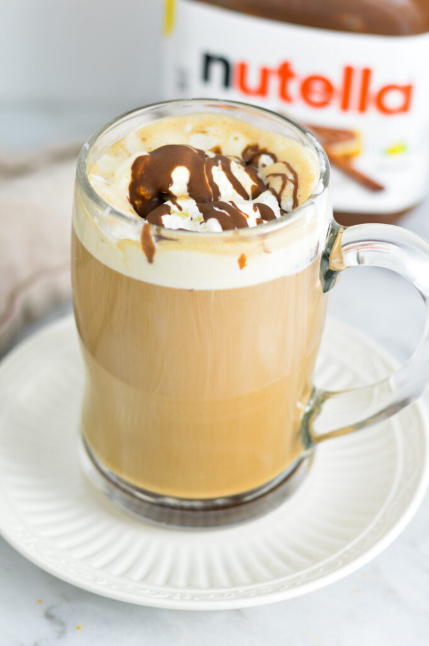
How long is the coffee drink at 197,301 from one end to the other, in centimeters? 11.5 centimeters
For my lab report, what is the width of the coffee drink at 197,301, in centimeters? 7.5 centimeters
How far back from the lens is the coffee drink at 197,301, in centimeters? 34.7 centimeters
